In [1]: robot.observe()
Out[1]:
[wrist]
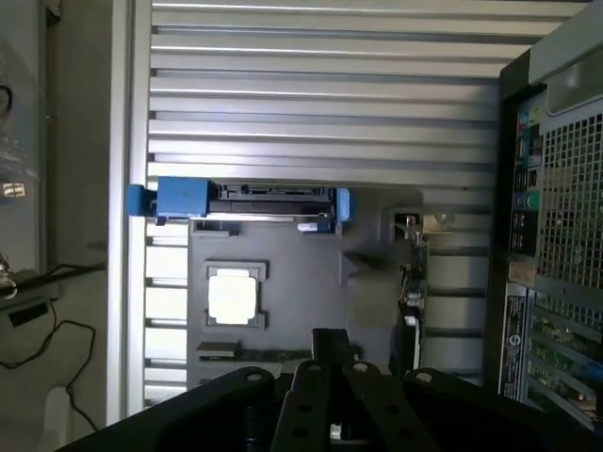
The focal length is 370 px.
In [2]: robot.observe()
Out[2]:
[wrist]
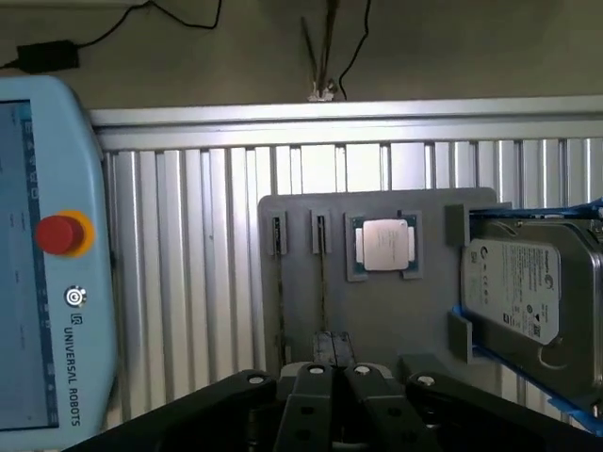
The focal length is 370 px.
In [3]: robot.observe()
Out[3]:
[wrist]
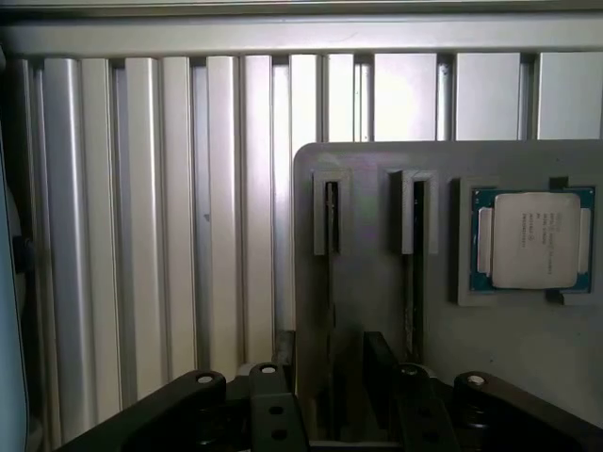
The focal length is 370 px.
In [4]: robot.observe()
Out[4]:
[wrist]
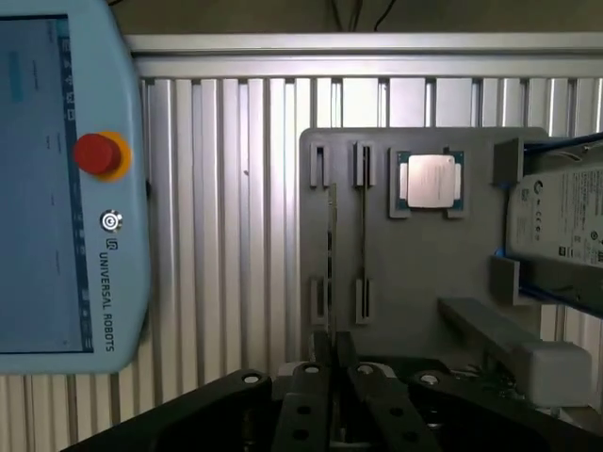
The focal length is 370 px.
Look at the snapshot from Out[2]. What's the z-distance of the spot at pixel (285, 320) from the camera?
The depth is 32.2 cm.
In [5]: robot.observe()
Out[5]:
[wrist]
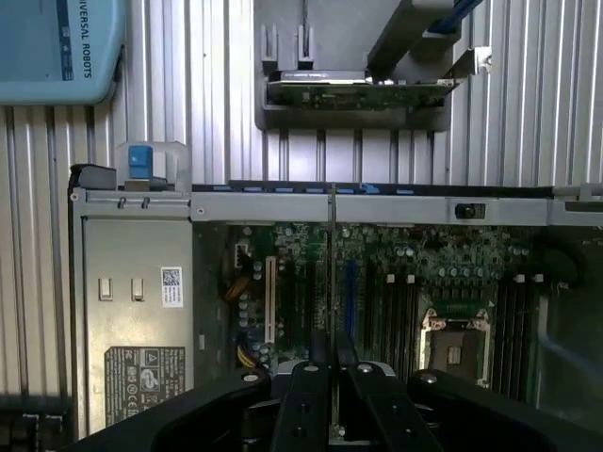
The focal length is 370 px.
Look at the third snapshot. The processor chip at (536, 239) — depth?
Depth: 15.9 cm.
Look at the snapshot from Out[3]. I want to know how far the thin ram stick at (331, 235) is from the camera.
15.1 cm or so.
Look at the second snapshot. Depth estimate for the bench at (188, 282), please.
I'd say 33.1 cm.
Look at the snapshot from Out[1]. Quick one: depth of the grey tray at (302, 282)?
That's 34.3 cm.
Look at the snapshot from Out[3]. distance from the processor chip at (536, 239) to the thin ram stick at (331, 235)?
Looks like 9.0 cm.
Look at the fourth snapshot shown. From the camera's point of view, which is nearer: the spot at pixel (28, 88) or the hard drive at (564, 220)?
That would be the hard drive at (564, 220).
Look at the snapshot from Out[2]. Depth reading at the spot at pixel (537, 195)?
It's roughly 33.0 cm from the lens.
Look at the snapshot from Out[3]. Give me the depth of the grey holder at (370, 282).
Close to 17.6 cm.
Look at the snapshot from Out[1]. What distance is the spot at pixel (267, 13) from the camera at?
Estimated at 34.7 cm.
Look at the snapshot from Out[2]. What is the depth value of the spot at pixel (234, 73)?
Around 115.1 cm.
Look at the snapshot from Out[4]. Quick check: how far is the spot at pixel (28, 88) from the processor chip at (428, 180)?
Approximately 31.7 cm.
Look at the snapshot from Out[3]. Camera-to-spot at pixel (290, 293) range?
Roughly 18.8 cm from the viewpoint.
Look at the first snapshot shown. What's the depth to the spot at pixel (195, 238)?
Roughly 34.6 cm.
